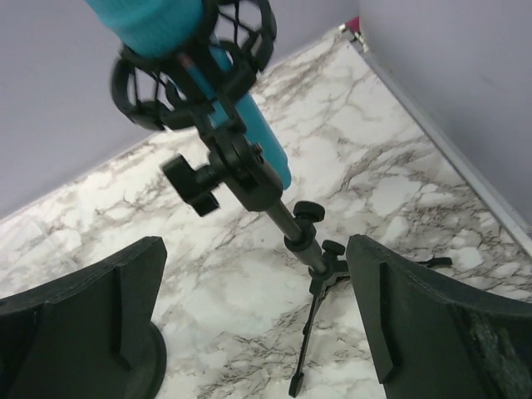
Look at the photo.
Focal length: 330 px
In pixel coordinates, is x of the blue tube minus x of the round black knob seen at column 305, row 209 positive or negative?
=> Negative.
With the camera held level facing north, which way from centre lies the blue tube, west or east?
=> West.
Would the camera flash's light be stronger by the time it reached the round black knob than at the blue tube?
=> No.
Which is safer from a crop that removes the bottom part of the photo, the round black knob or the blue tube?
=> The blue tube.
